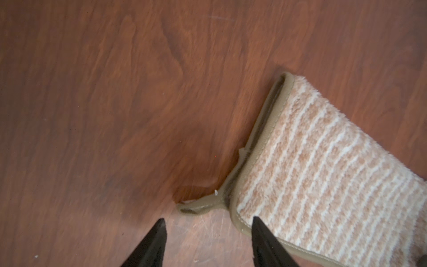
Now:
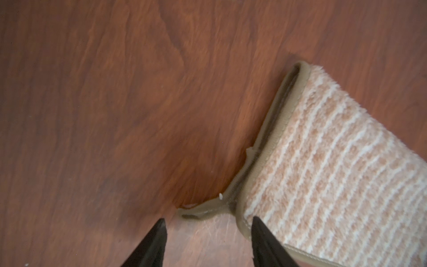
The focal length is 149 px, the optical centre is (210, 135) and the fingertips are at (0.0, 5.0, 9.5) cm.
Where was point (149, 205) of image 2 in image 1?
[150, 201]
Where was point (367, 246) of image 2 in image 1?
[351, 239]
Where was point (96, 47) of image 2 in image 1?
[106, 58]
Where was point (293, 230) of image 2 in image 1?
[282, 224]
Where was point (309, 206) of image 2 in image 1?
[296, 201]
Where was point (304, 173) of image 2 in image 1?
[291, 171]
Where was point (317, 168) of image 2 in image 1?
[302, 167]
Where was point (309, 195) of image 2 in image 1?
[296, 191]
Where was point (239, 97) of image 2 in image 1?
[232, 103]
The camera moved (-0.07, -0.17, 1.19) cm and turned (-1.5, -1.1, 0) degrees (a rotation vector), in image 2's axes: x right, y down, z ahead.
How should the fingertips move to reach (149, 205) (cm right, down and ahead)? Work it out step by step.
Match in image 1: (150, 201)
Lens distortion: small
Without the rotation = (150, 201) rotated by (1.5, 1.1, 0) degrees = (154, 196)
Disparity in y = 196 - 205 = -9 px, too small to triangulate
Depth by eye ≈ 10.3 cm
Right of the camera ≈ -4.2 cm
Down from the camera ≈ 4.5 cm
From the fingertips = (right, down, depth) - fingertips = (-4.2, 4.5, 10.3) - (0.0, 5.0, 9.5) = (-4.2, -0.5, 0.8) cm
Between the fingers? maybe
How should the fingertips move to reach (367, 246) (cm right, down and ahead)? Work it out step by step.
Match in image 1: (351, 239)
Lens distortion: small
Without the rotation = (351, 239) rotated by (1.5, 1.1, 0) degrees = (354, 235)
Disparity in x = 354 - 367 = -13 px
Pixels from centre = 354 - 210 = 144 px
Depth = (focal length · move right - pixels from centre · move ahead) / disparity = (149 · (-0.07) - 144 · 1.19) / (-13) = (-10.43 - 171.36) / (-13) = -181.79 / (-13) = 14.0 cm
Right of the camera ≈ 14.8 cm
Down from the camera ≈ 9.8 cm
From the fingertips = (right, down, depth) - fingertips = (14.8, 9.8, 14.0) - (0.0, 5.0, 9.5) = (14.8, 4.8, 4.5) cm
Between the fingers? no
